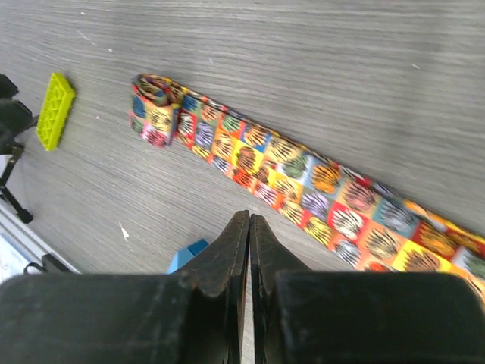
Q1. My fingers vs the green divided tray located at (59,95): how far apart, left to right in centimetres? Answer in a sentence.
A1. With respect to the gripper tips, the lateral displacement of the green divided tray located at (59,95) is 21.2 centimeters to the left.

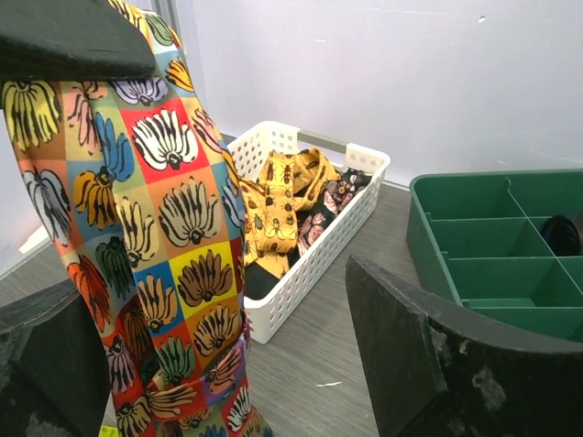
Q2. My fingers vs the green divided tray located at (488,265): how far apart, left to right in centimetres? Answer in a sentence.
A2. With respect to the gripper tips, the lateral displacement of the green divided tray located at (488,265) is 24.8 centimeters to the right.

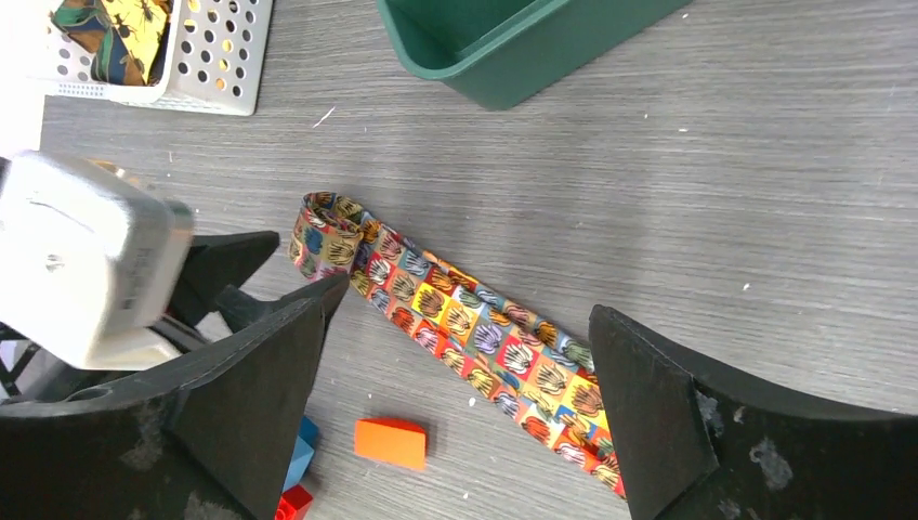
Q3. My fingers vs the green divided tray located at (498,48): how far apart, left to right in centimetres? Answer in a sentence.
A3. With respect to the gripper tips, the lateral displacement of the green divided tray located at (498,48) is 2.0 centimeters to the right.

